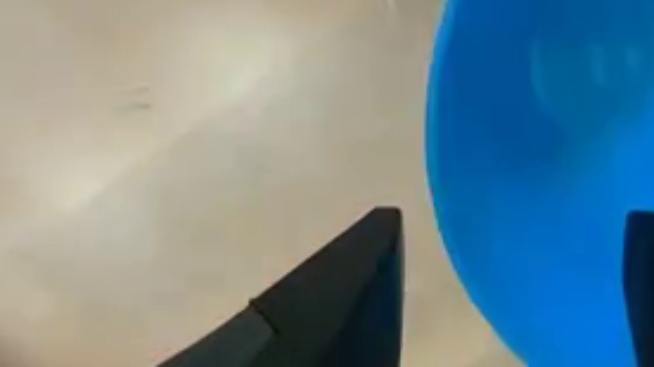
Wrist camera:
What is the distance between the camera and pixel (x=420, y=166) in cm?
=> around 15 cm
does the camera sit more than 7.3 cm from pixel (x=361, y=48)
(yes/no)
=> yes
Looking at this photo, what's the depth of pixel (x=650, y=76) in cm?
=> around 13 cm
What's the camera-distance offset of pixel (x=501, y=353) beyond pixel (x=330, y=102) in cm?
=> around 2 cm
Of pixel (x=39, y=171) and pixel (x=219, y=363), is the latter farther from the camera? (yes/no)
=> no
